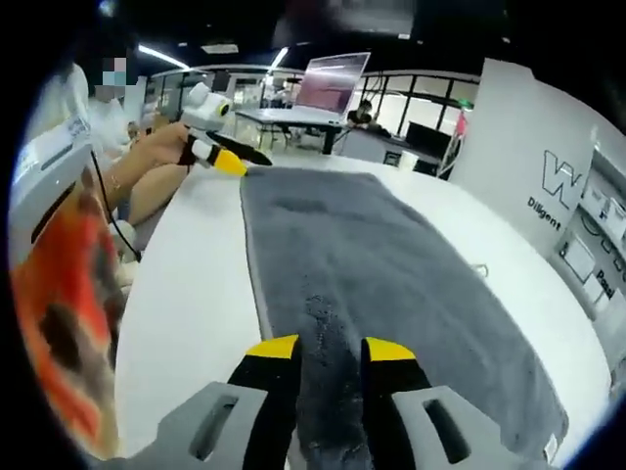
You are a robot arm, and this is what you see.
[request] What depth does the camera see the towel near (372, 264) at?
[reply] In camera coordinates, the towel near (372, 264) has a depth of 24.2 cm.
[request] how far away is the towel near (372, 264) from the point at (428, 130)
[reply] The direct distance between the point at (428, 130) and the towel near (372, 264) works out to 370.5 cm.
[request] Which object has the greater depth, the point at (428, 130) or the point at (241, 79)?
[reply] As for the point at (428, 130) and the point at (241, 79), the farther away is the point at (241, 79).
